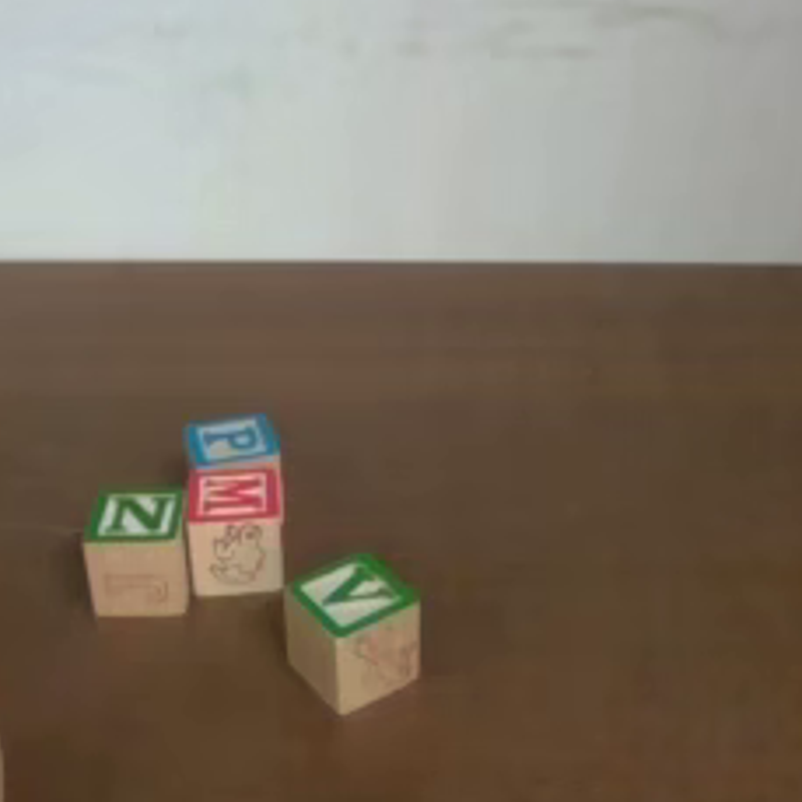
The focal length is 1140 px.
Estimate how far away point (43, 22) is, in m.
0.575
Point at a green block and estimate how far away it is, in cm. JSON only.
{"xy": [141, 509], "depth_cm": 37.5}
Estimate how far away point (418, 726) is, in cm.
33.2
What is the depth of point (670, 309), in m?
0.583
